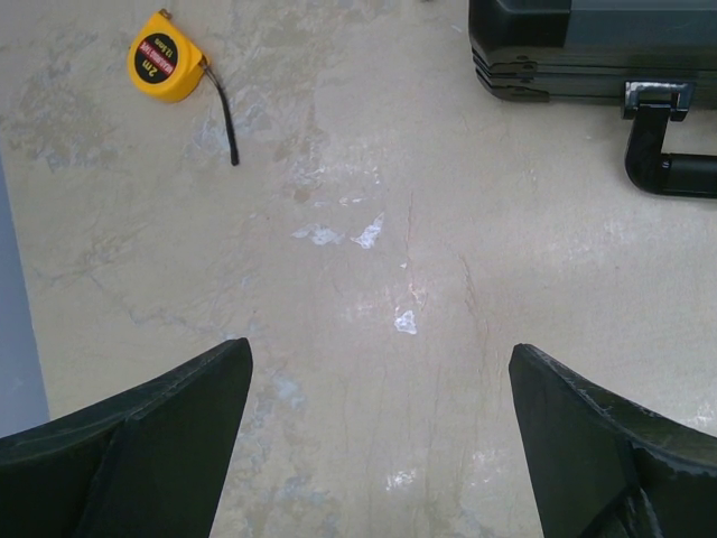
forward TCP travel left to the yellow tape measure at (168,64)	290mm
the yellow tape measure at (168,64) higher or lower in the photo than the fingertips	Higher
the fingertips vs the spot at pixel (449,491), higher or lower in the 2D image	Higher
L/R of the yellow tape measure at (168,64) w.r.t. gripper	Left
